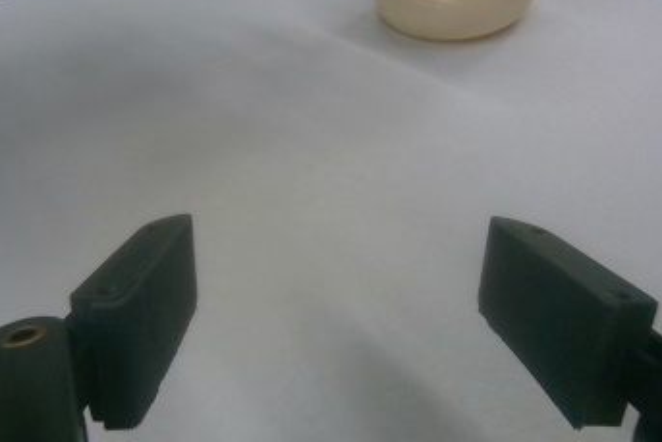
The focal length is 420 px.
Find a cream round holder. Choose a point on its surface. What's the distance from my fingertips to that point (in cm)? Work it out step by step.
Where the fingertips would meet: pixel (333, 234), depth ~ 11.2 cm
Cream round holder: pixel (435, 8), depth ~ 25.7 cm
Forward = object depth - fingertip depth = 25.7 - 11.2 = 14.5 cm
Right of the fingertips ~ 7.4 cm
Down from the fingertips ~ -13.1 cm
Total distance = sqrt(forward**2 + right**2 + down**2) = sqrt(14.5**2 + 7.4**2 + (-13.1)**2) = 20.9 cm
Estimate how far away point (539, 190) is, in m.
0.186
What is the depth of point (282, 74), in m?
0.270
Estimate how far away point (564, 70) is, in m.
0.239
